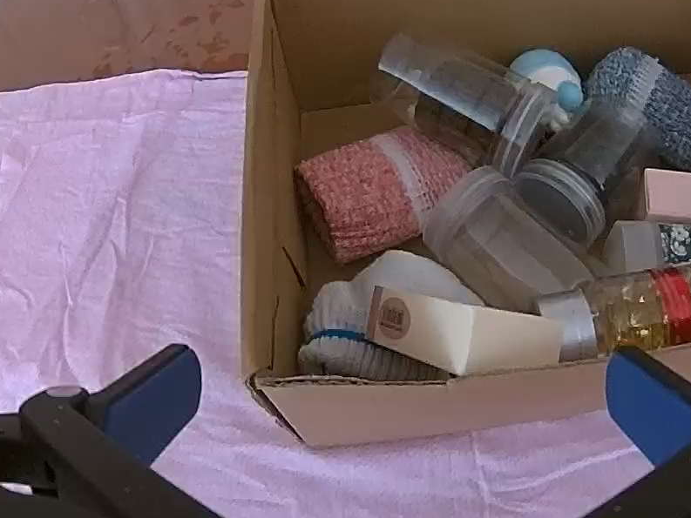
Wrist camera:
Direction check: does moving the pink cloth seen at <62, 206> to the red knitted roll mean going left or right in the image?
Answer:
Right.
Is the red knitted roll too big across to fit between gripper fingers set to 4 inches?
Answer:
Nope.
